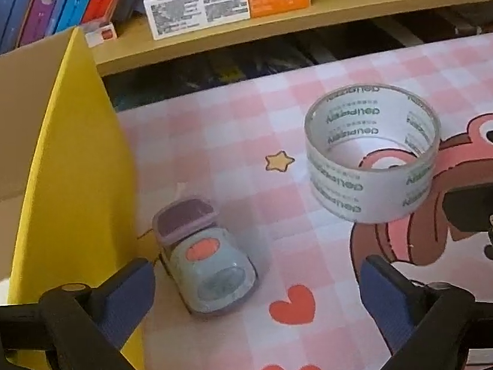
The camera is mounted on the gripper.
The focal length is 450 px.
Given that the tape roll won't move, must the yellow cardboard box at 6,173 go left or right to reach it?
Right.
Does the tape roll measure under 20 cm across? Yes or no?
Yes.
